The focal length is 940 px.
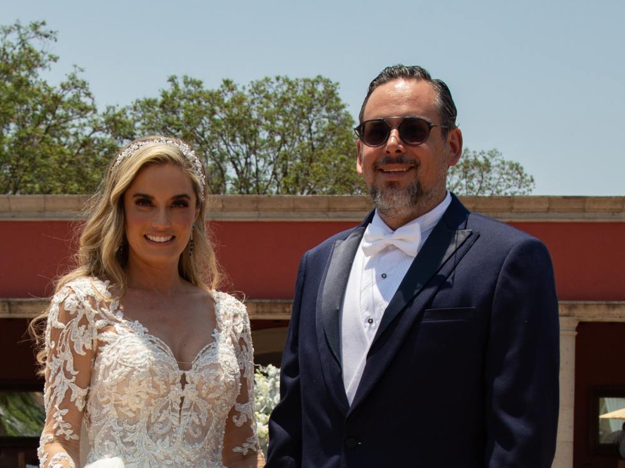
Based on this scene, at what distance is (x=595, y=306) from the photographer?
1097 centimetres

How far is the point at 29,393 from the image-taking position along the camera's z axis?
1345 cm

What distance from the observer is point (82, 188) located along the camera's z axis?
22526mm

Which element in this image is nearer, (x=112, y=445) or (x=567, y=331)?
(x=112, y=445)

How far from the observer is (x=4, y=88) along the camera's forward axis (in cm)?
2224

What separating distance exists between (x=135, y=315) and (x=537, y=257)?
4.19 feet

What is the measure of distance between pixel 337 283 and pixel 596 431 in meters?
11.8

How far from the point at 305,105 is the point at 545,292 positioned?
24020 millimetres

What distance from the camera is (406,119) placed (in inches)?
94.6

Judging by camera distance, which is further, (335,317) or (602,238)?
(602,238)

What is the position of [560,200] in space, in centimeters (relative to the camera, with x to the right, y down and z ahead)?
(284, -39, 1093)

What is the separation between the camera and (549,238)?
11.2 metres

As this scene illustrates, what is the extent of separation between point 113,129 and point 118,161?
838 inches

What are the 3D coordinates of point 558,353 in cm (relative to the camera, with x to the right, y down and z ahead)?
(58, 28, 224)

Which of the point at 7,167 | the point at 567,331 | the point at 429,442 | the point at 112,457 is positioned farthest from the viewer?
the point at 7,167

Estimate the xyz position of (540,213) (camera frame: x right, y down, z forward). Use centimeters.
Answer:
(264, -24, 1102)

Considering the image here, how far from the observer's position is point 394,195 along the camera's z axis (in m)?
2.41

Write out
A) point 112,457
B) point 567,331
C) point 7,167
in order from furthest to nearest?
1. point 7,167
2. point 567,331
3. point 112,457

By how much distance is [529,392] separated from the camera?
2143mm

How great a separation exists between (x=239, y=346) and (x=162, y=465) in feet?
1.55

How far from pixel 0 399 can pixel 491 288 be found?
12.4m

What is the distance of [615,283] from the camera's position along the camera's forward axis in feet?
36.8

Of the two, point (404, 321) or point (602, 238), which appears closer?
point (404, 321)
